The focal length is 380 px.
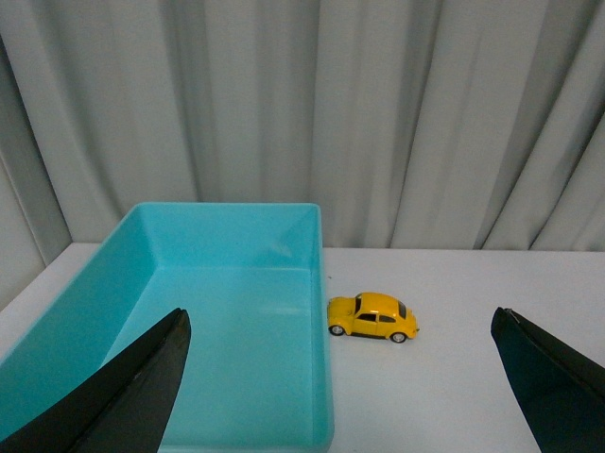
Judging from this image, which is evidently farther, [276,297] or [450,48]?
[276,297]

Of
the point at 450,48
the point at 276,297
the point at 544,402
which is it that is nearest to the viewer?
the point at 544,402

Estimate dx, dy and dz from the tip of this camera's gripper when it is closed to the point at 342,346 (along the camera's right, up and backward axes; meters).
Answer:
(0.036, -0.108, -0.321)

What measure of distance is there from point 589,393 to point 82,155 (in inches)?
22.19

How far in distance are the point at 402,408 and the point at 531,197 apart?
35.4 cm

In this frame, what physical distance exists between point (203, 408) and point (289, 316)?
14.3 centimetres

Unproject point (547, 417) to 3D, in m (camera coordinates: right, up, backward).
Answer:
(0.053, -0.040, -0.081)

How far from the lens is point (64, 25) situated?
42.5cm

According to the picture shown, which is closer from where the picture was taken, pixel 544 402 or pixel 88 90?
pixel 544 402

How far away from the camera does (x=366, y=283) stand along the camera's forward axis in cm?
51.8

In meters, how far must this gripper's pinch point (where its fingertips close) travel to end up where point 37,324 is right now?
0.305

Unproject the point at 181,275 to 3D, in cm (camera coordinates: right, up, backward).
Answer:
(-16.7, -6.0, -52.1)

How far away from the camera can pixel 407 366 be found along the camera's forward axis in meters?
0.400

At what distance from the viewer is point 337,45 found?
41.7 cm

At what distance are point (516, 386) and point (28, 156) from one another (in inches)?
23.44

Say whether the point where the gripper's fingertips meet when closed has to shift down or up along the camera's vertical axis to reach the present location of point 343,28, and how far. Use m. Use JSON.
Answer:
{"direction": "up", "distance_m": 0.243}

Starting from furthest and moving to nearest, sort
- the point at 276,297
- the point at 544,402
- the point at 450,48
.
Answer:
the point at 276,297 > the point at 450,48 > the point at 544,402

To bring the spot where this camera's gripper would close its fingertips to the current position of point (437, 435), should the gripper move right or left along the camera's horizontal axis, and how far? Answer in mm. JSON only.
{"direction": "right", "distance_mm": 114}

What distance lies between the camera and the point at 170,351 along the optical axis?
8.7cm

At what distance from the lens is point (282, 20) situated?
1.362 feet

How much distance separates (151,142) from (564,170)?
0.551 metres

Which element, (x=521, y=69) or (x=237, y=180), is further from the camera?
(x=237, y=180)

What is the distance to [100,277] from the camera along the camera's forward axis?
397 mm

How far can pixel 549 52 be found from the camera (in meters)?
0.431

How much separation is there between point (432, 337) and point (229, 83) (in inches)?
15.00

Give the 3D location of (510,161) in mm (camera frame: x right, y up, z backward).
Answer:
(280, 94, -502)

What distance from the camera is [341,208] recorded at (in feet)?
1.809
